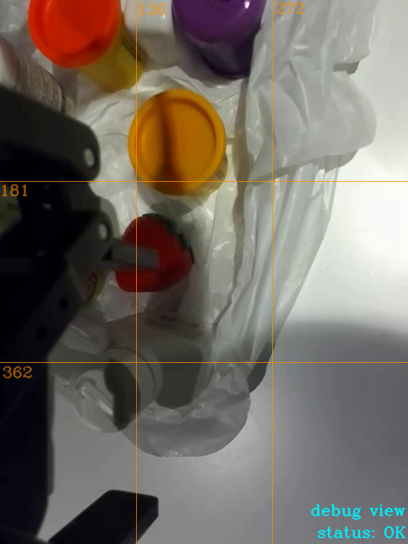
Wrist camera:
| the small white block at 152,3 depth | 22 centimetres |
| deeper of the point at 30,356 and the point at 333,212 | the point at 333,212 |
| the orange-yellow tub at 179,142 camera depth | 22 centimetres |
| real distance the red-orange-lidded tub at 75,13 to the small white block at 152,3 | 4 centimetres |
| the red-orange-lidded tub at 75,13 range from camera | 23 centimetres |
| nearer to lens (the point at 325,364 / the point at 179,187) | the point at 179,187 |
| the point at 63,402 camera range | 30 centimetres |
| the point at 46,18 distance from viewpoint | 23 centimetres |
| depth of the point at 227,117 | 26 centimetres |
